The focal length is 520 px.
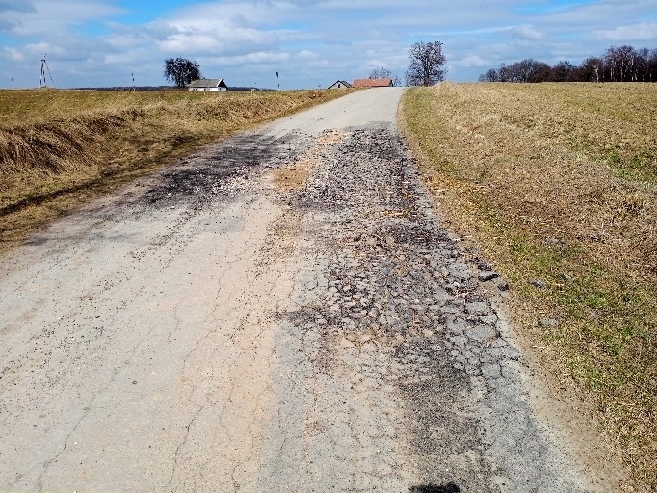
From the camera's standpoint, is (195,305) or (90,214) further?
(90,214)

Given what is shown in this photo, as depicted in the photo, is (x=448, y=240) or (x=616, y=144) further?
(x=616, y=144)

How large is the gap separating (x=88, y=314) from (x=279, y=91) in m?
34.2

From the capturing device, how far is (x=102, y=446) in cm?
331

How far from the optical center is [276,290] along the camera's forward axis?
544 centimetres

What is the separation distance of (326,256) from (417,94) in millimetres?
30151

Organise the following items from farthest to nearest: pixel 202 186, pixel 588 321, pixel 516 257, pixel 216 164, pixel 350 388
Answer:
pixel 216 164 → pixel 202 186 → pixel 516 257 → pixel 588 321 → pixel 350 388

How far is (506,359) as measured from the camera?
13.8 ft

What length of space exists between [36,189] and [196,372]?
7.18 metres

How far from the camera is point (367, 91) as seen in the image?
1567 inches

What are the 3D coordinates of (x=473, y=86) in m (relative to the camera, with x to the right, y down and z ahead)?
(11.92, -13.19, 42.38)

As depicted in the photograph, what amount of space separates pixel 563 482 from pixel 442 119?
1811 cm

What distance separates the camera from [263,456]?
3.22 m

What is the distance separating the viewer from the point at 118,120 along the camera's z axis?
15.0m

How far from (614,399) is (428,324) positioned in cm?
160

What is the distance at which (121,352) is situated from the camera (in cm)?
432

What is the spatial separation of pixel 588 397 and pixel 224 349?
111 inches

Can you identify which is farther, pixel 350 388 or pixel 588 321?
pixel 588 321

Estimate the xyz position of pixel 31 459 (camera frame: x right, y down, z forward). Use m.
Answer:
(-1.84, 1.32, 3.19)

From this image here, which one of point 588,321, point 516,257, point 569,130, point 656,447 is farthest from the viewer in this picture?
point 569,130

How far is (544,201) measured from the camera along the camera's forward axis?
843 cm

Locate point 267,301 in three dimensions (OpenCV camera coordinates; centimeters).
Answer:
(-61, 56, 518)

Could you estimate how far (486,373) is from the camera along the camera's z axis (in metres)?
4.04
